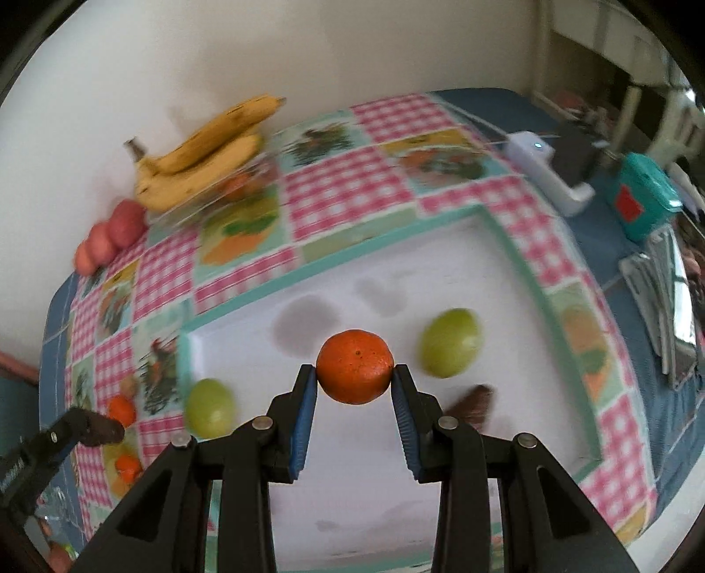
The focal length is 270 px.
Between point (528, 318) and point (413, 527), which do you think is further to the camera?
point (528, 318)

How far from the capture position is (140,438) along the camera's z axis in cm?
21.0

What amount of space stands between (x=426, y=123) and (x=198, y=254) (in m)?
0.34

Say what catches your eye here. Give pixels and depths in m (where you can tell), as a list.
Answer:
- teal box (643, 201)
- orange mandarin (355, 373): 0.107 m

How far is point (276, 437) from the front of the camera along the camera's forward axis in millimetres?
73

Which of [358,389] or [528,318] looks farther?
[528,318]

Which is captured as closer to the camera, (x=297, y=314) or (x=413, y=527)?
(x=413, y=527)

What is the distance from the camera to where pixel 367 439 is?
0.18 meters

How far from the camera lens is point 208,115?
29.7 centimetres

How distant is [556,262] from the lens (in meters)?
0.20

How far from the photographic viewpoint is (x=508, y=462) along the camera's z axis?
2.37 inches

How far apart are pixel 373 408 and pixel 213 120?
34.9 cm

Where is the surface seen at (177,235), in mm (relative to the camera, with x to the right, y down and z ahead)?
(-242, -94, 313)

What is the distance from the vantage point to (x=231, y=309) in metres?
0.22

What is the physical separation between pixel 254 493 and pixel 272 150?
0.31m

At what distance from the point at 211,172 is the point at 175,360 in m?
0.21

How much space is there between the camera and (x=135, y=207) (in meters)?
0.32

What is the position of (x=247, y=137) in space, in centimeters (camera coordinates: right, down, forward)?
(-12.1, -19.4, 25.7)
